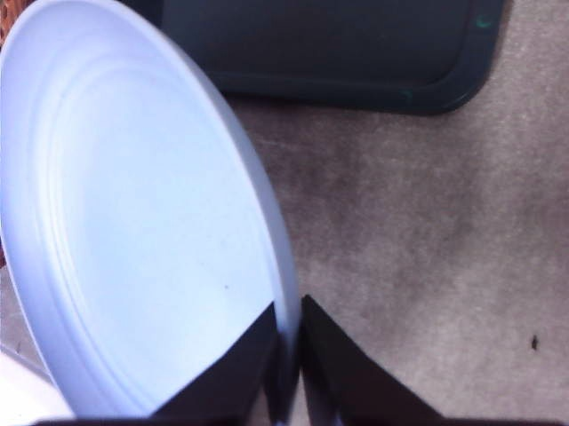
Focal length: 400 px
> how far past the light-blue plate at (x=132, y=231) is pixel (x=217, y=56), depth-wise
Measure in centimetres.
approximately 6.1 cm
> Please estimate how far pixel (x=29, y=90) lies from pixel (x=366, y=275). Measure in centimetres.
approximately 17.1 cm
> Camera-to-pixel (x=366, y=275) range in centimetres?
approximately 19.4 cm
> Let me know whether pixel (x=29, y=90) is farther from the camera than 40 cm.
no
